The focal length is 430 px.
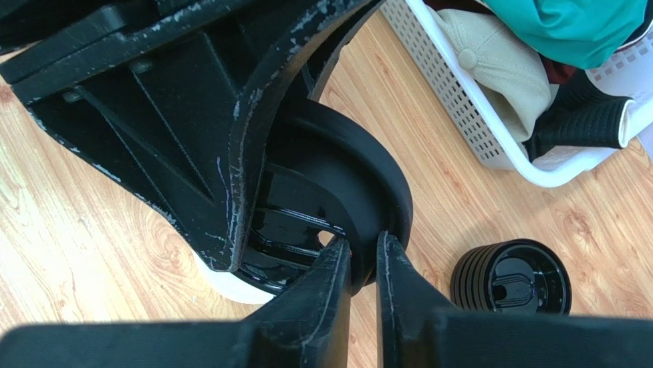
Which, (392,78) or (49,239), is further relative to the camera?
(392,78)

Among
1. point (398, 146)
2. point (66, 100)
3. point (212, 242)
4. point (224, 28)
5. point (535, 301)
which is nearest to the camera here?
point (224, 28)

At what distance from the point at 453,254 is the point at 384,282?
0.36 m

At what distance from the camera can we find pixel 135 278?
1.246ft

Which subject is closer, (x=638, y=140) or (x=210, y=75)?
(x=210, y=75)

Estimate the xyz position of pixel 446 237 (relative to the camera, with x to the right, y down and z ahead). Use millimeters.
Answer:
(126, 56, 442)

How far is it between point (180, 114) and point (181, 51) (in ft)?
0.06

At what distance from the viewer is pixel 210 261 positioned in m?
0.15

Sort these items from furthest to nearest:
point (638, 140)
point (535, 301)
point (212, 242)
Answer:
point (638, 140) > point (535, 301) > point (212, 242)

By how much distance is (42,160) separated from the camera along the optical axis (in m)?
0.39

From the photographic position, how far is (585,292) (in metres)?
0.46

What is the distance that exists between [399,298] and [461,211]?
386 mm

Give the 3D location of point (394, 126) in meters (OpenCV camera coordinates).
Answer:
(0.073, -0.061, 0.458)

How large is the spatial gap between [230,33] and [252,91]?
0.043 feet

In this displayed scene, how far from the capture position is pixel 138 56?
101 mm

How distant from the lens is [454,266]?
42.1 cm

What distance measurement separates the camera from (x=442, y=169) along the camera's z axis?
45.8 centimetres

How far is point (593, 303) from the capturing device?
0.46 m

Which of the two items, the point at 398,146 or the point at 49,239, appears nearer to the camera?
the point at 49,239

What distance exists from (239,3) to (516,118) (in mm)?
337

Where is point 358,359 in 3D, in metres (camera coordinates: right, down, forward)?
(0.031, 0.165, 0.399)

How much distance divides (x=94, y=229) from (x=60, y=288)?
0.05 m

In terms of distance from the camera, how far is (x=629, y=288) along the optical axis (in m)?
0.47
